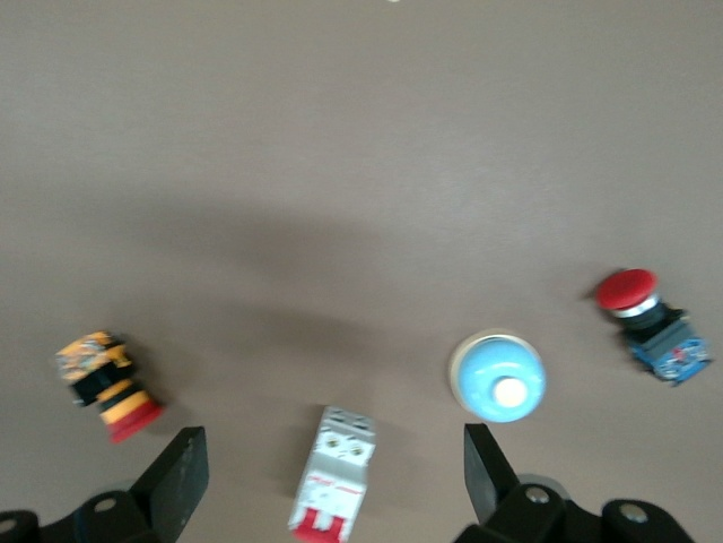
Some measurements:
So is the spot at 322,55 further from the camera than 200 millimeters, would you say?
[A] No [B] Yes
[B] Yes
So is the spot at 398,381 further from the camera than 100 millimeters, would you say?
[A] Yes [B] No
[A] Yes
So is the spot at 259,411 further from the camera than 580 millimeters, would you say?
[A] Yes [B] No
[B] No
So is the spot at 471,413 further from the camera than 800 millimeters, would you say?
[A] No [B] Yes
[A] No
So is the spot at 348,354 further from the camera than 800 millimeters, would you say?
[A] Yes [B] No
[B] No
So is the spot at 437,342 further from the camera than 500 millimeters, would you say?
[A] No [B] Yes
[A] No
